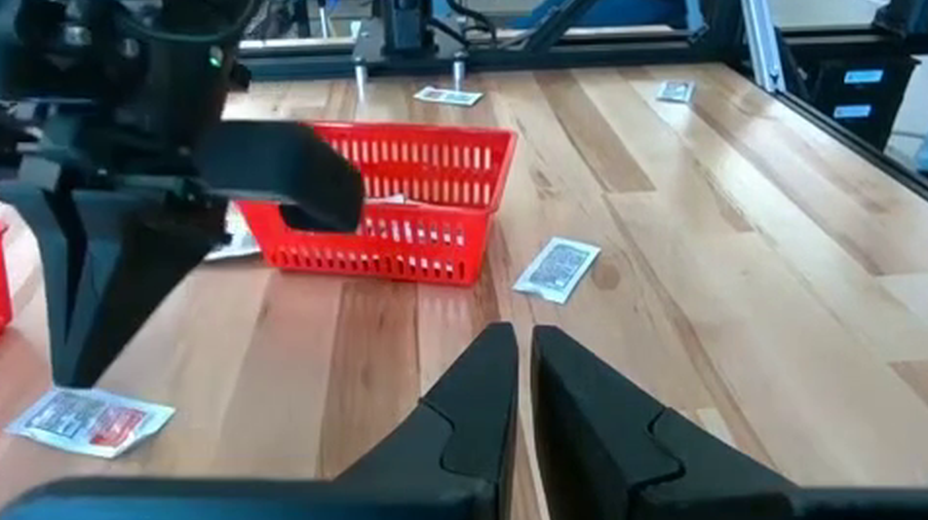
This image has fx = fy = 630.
The move that takes the tool tip to the white packet at column 90, row 421, in its own frame, is 7.2 in left, 4.5 in down and 5.5 in forward.
The lateral move that lines the hand up with the basket at column 433, row 164 is 1.6 in left.
From where the picture was taken, the basket at column 433, row 164 is about 16.9 in away.
